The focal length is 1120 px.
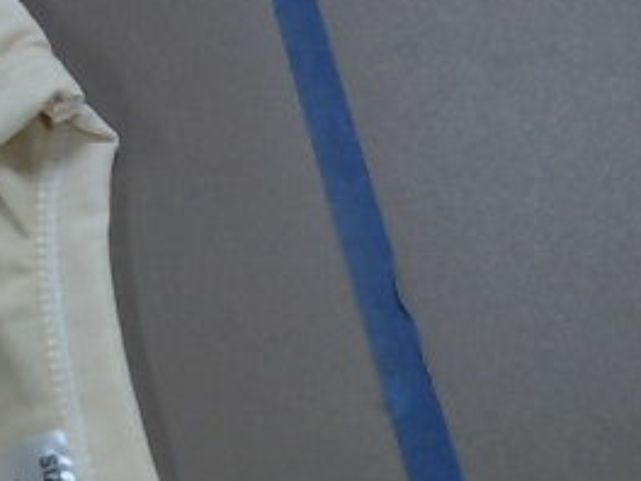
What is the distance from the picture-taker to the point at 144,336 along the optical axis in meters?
0.227

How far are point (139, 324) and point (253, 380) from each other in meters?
0.027

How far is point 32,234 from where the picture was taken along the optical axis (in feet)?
0.777

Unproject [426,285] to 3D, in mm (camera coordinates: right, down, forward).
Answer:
(21, 9, 228)

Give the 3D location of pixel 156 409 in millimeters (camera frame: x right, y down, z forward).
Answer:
(-32, 33, 219)

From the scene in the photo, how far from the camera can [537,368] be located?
218mm

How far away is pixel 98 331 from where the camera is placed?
221 millimetres

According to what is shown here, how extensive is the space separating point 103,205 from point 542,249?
9.2 centimetres

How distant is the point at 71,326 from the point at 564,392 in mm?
97

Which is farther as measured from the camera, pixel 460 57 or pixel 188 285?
pixel 460 57

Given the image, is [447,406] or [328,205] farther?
[328,205]

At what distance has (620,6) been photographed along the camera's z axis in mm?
258

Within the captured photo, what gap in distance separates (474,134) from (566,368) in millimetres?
55

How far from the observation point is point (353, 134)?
246 millimetres

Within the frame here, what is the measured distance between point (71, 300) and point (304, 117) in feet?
0.214

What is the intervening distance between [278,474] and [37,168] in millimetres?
88

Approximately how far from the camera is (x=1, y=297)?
232 mm

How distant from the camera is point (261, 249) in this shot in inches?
9.24

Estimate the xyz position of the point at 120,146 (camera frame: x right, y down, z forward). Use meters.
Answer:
(-0.045, -0.021, 0.250)

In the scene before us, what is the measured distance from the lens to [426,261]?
0.231m

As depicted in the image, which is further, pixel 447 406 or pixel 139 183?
pixel 139 183
